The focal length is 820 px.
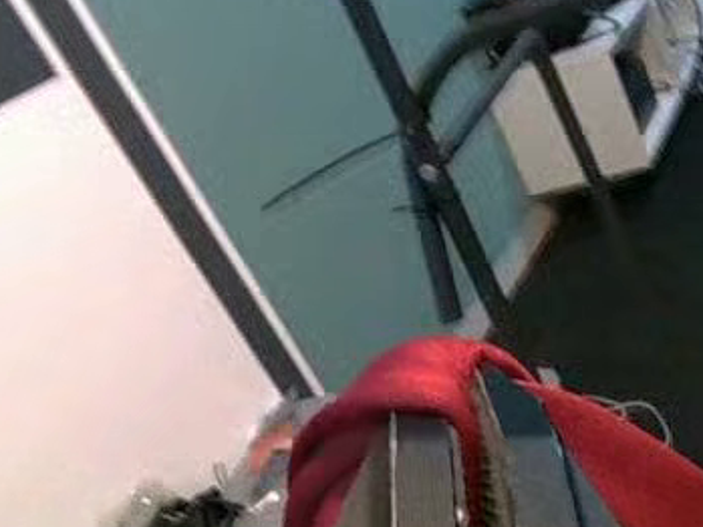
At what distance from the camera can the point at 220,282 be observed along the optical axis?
134.3 cm

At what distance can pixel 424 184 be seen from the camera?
25.52 inches

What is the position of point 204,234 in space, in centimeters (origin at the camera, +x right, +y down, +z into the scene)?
(-23.8, -4.8, 133.3)

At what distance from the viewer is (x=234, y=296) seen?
4.459 ft

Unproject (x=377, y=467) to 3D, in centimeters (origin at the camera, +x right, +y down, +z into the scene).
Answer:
(0.3, 2.1, 8.4)

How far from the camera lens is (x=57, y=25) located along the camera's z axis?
1.19 meters

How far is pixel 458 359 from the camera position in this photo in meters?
0.10

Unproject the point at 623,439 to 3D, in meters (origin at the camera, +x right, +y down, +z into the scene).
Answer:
(0.038, 0.025, 0.111)

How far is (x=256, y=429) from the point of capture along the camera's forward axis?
1339 mm

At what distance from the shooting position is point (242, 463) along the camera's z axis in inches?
50.21

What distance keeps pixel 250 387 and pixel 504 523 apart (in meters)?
1.30

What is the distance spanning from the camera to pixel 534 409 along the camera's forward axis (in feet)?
0.30

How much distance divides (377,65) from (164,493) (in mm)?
792

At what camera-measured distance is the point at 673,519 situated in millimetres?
100
